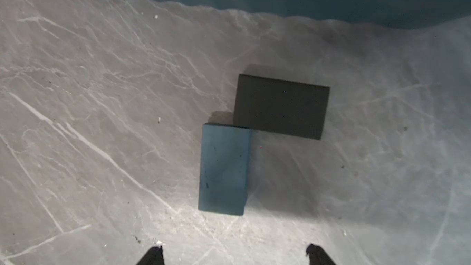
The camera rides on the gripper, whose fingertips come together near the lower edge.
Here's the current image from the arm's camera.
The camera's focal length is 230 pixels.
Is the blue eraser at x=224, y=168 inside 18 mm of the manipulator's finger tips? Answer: no
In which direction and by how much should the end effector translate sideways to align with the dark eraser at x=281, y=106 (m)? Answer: Should be 0.021 m to the right.
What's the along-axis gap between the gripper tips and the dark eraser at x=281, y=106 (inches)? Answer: 1.7 in.
